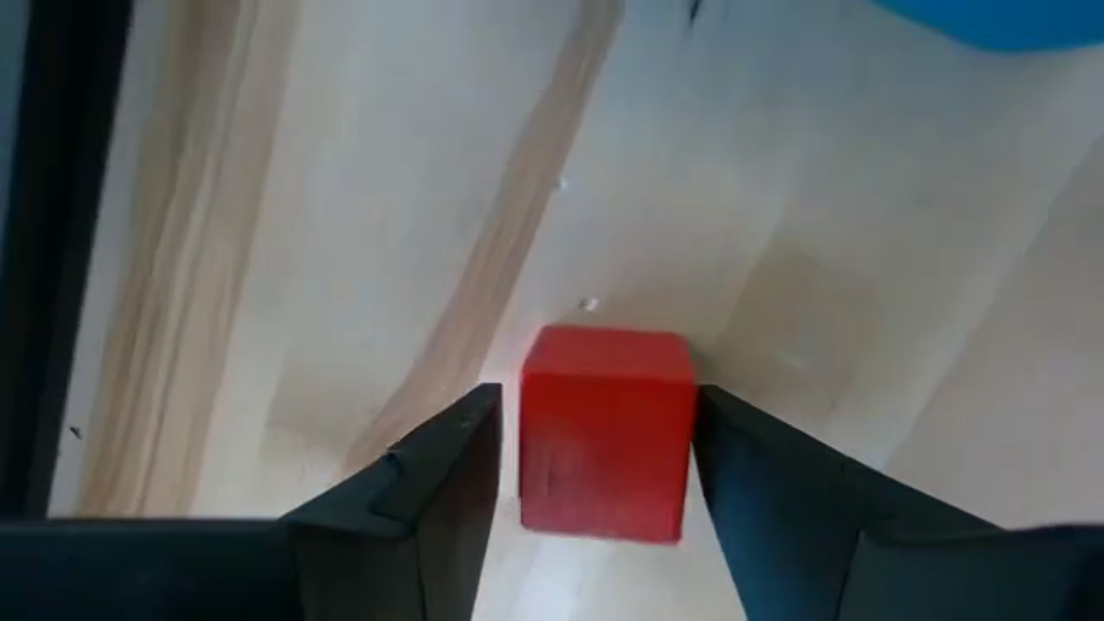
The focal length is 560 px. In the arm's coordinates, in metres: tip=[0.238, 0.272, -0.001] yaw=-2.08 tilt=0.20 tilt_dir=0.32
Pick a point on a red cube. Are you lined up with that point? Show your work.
Red cube: pixel (606, 430)
Spot straight below the gripper: (607, 412)
Gap right in the image ≈ 0.000 m
Gap up in the image ≈ 0.004 m
Image right, in the arm's axes = (cos(yaw), sin(yaw)) = (cos(-2.08), sin(-2.08)) = (-0.487, -0.873)
Image up, in the arm's axes = (-sin(yaw), cos(yaw)) = (0.873, -0.487)
Move = gap right * image right + gap up * image up = 0.000 * (-0.487, -0.873) + 0.004 * (0.873, -0.487) = (0.003, -0.002) m
Target = tip + move = (0.238, 0.272) + (0.003, -0.002) = (0.241, 0.270) m
Distance to move = sqrt(0.003^2 + (-0.002)^2) = 0.004 m
Lined up (within 0.02 m)? 0.004 < 0.02, so yes
